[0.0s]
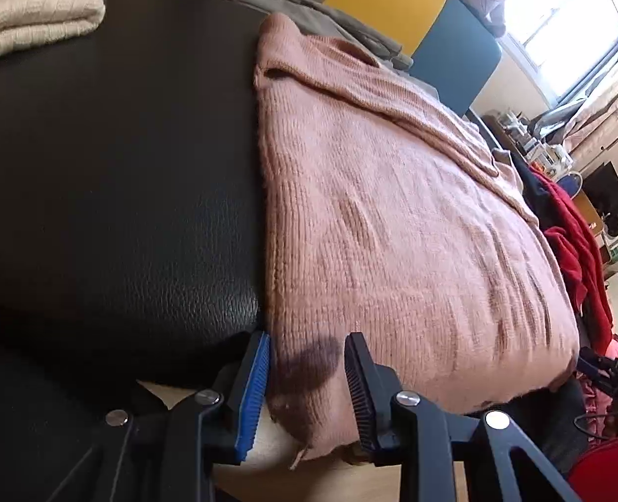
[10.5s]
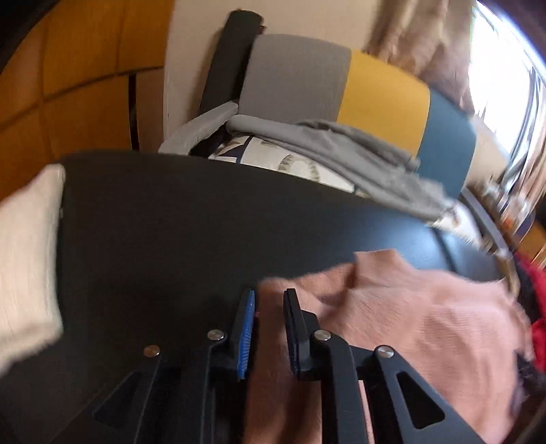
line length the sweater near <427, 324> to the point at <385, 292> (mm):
55
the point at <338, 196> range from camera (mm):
332
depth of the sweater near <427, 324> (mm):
135
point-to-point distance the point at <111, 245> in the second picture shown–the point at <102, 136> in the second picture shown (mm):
716
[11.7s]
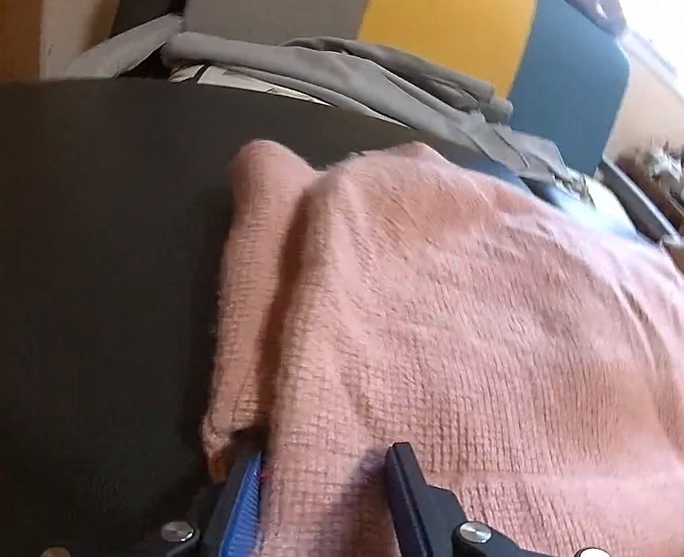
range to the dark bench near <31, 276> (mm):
159
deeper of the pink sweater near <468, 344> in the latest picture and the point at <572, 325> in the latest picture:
point at <572, 325> in the latest picture
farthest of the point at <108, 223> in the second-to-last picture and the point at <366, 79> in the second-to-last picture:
point at <366, 79> in the second-to-last picture
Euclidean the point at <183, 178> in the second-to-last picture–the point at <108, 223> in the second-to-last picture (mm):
137
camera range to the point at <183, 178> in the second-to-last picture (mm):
302
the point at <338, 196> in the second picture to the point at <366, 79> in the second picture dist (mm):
621
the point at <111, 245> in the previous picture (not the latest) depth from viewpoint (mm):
195
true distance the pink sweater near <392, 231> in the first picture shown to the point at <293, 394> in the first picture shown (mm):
116
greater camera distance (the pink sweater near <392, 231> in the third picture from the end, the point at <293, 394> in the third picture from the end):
pink sweater near <392, 231> in the third picture from the end
